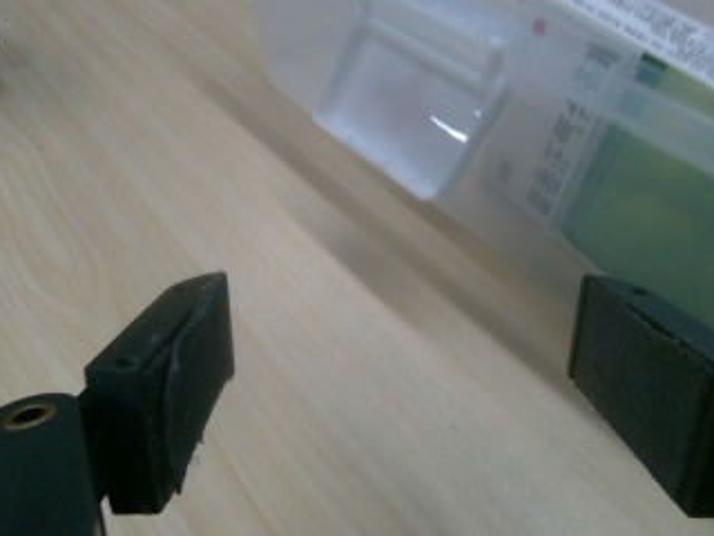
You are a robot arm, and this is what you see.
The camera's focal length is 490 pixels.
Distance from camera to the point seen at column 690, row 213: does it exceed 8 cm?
Yes.

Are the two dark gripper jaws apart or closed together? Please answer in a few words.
Apart, with a gap between them.

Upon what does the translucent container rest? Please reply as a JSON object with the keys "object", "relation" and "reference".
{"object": "translucent container", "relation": "on", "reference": "pale wood-grain surface"}

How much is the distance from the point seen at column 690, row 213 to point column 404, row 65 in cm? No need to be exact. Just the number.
10

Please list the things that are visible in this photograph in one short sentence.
A translucent plastic container with something green inside, a pale wood-grain surface and two dark gripper jaws are visible.

